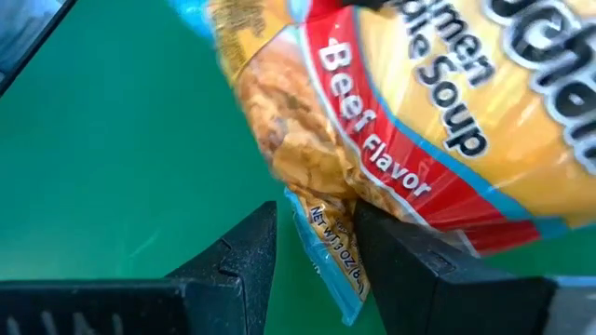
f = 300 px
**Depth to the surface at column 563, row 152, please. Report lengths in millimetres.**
Approximately 73 mm

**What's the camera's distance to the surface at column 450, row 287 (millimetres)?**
Approximately 57 mm

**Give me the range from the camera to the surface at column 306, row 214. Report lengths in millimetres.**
Approximately 99 mm

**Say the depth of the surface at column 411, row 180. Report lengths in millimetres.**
Approximately 84 mm

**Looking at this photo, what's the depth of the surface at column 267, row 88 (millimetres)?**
Approximately 96 mm

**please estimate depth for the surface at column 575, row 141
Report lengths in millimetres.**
Approximately 72 mm

